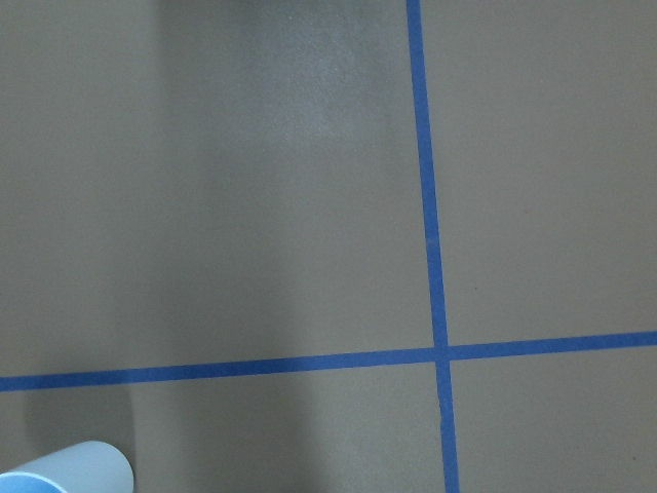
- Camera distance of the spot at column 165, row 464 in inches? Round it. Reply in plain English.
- The distance from the camera to the spot at column 165, row 464 is 13 inches.
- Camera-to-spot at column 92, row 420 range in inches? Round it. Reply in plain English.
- Along the camera's viewing axis, the spot at column 92, row 420 is 13 inches out.
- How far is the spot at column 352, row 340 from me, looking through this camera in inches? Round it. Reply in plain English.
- The depth of the spot at column 352, row 340 is 13 inches.
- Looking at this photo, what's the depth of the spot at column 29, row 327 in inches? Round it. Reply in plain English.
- Along the camera's viewing axis, the spot at column 29, row 327 is 13 inches out.
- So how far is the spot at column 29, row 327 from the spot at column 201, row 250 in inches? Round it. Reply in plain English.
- distance from the spot at column 29, row 327 to the spot at column 201, row 250 is roughly 5 inches
